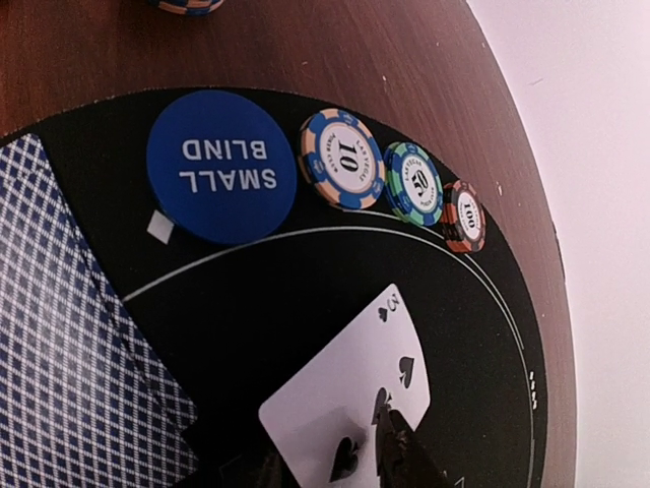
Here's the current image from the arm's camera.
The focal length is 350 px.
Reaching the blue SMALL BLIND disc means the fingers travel 3.3 cm to the left, 6.8 cm up and 3.1 cm forward.
